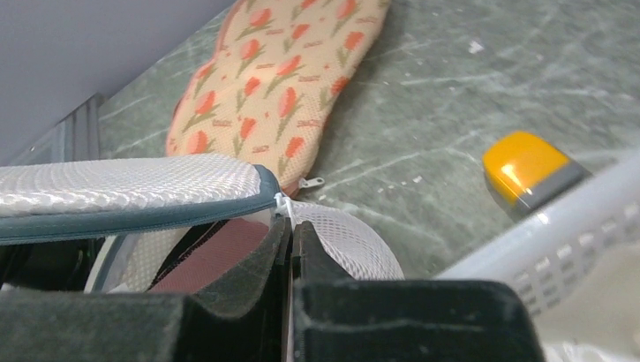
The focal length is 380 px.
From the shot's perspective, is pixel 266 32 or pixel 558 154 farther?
pixel 266 32

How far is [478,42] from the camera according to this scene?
34.1 centimetres

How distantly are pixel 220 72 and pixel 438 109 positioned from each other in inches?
9.25

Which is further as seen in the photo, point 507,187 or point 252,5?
point 252,5

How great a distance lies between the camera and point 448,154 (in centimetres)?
30.5

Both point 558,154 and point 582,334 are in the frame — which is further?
point 558,154

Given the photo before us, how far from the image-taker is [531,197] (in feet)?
0.805

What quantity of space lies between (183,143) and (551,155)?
331mm

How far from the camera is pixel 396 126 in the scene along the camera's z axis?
0.338 metres

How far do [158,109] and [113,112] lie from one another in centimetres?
10.3

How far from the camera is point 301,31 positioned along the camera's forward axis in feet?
1.323

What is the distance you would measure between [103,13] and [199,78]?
21.3 cm

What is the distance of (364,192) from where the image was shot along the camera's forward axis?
321 millimetres

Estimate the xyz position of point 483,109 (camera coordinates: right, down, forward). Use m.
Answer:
(0.131, -0.058, 0.311)

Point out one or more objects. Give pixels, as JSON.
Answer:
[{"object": "mesh lid", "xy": [88, 187]}, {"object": "bra", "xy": [212, 249]}]

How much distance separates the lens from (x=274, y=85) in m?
0.376

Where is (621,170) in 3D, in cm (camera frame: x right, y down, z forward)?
(12.2, -0.4, 15.7)

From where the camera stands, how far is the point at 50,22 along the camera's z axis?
1.617ft
